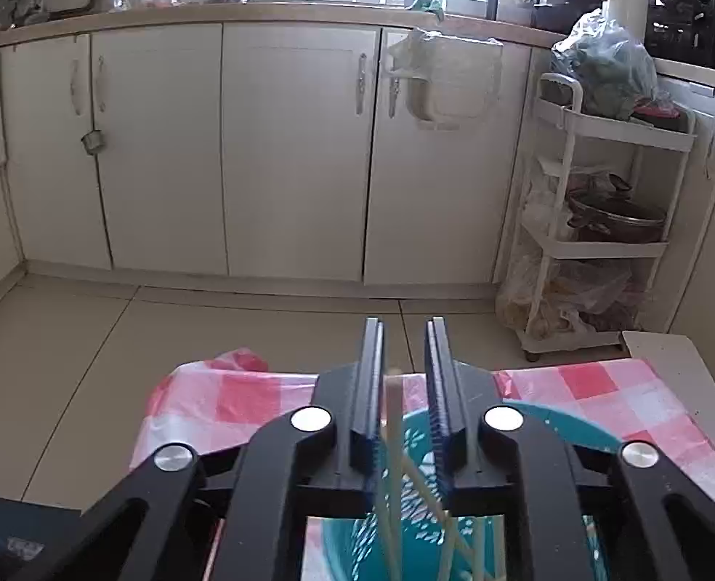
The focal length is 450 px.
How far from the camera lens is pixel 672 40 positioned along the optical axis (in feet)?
3.064

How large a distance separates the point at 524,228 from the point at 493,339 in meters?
0.308

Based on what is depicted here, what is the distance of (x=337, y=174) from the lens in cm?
105.7

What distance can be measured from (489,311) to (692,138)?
2.365 ft

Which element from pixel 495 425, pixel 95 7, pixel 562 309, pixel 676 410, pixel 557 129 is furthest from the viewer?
pixel 95 7

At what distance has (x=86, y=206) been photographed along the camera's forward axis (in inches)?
42.52

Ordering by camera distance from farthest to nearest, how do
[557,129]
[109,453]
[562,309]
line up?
[562,309], [557,129], [109,453]

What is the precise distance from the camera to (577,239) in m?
0.909

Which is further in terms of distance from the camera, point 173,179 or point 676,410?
point 173,179

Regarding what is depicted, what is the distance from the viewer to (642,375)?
1.346 ft

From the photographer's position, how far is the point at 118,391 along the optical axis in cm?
90.6

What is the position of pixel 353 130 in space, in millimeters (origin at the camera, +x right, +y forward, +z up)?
(-13, 999, 371)

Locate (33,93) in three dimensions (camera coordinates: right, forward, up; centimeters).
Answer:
(-89.8, 88.9, 47.7)

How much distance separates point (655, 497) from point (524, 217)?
996 mm

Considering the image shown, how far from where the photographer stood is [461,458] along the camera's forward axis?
0.261ft

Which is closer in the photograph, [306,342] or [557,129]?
[557,129]

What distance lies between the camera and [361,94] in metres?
0.953

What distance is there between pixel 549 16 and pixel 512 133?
54.9 cm

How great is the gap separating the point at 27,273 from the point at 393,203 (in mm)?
1220

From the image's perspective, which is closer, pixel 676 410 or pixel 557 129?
pixel 676 410

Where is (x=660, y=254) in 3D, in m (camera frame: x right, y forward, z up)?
(0.747, 0.927, 0.064)

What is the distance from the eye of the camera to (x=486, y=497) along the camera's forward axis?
0.240 feet

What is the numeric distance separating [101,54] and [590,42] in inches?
44.73
